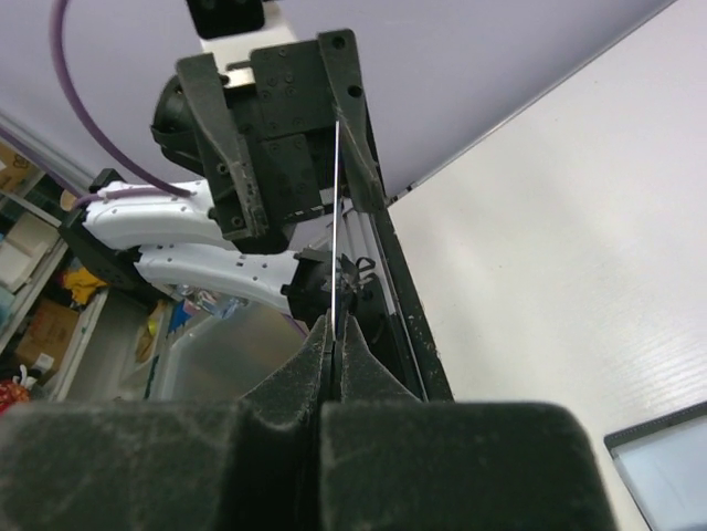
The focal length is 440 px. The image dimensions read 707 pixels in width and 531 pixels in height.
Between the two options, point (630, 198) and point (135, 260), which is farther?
point (135, 260)

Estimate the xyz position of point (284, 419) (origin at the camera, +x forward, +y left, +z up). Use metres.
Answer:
(0.065, 0.011, -0.023)

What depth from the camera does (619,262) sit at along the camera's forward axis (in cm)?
42.4

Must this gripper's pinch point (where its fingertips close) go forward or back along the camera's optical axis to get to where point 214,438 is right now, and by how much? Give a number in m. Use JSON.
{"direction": "back", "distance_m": 0.115}

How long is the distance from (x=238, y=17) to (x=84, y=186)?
57.4cm

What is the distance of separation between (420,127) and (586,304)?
0.412m

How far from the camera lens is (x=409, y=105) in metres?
0.685

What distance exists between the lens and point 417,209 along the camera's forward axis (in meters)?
0.681

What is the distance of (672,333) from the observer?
0.359 m

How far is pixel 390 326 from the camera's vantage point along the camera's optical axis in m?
0.566

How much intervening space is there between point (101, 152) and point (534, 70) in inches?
26.90

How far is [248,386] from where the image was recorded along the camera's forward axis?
0.696m

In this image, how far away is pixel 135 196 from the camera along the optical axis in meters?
0.448

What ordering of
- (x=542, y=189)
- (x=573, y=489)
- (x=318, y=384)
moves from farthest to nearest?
(x=542, y=189)
(x=318, y=384)
(x=573, y=489)

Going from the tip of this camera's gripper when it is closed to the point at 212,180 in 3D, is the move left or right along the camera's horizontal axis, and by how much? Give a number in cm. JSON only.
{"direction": "left", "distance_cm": 7.3}

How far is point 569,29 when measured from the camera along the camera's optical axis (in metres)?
0.639

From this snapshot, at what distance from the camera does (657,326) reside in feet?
1.212

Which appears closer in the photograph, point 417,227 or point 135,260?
point 135,260

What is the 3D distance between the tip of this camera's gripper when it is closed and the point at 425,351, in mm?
386

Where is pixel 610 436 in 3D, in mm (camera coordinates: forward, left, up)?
(343, -203, -135)

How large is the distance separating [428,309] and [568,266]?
17.1 cm

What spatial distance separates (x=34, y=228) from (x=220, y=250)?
2366 mm

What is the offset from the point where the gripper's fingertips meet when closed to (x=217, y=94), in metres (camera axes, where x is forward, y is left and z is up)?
(0.073, 0.066, 0.109)

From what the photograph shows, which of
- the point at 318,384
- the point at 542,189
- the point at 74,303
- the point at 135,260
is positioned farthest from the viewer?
the point at 74,303

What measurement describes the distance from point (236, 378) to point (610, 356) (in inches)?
22.11

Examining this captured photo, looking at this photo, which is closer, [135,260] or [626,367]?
[626,367]

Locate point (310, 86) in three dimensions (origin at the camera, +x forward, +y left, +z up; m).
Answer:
(0.245, 0.026, 0.103)
